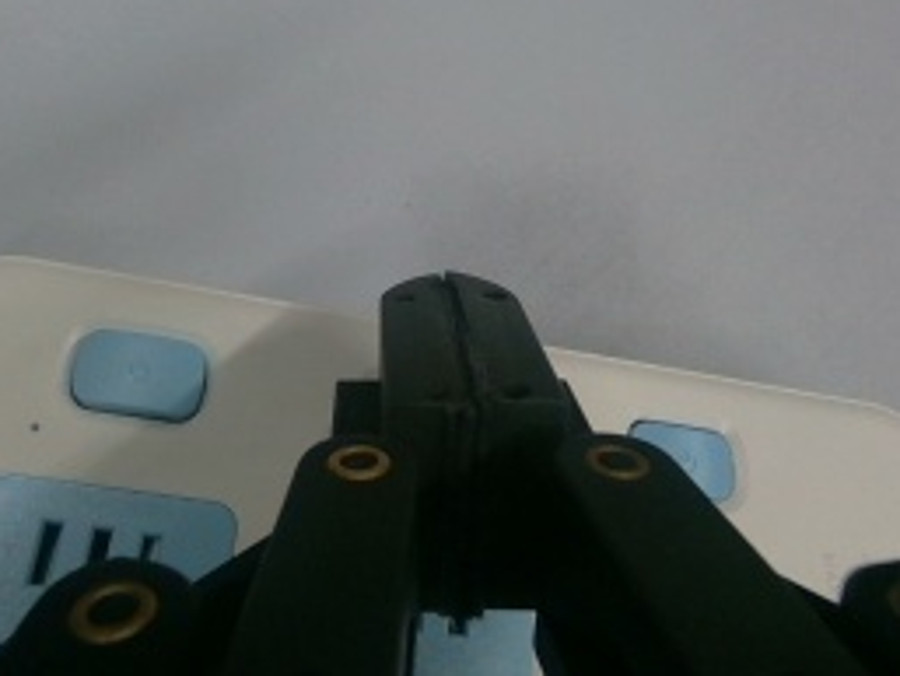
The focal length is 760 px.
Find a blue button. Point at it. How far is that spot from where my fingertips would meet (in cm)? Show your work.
Where the fingertips would meet: at (436, 341), depth ≈ 11.4 cm
Blue button: at (138, 369), depth ≈ 10.7 cm
Ahead = object depth − fingertip depth = 10.7 − 11.4 = -0.7 cm
Right of the fingertips ≈ -4.2 cm
Down from the fingertips ≈ 0.4 cm
Distance = √(ahead² + right² + down²) = √((-0.7)² + (-4.2)² + 0.4²) = 4.3 cm
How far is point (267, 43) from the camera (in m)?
0.172
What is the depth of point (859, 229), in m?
0.186
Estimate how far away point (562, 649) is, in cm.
7.3
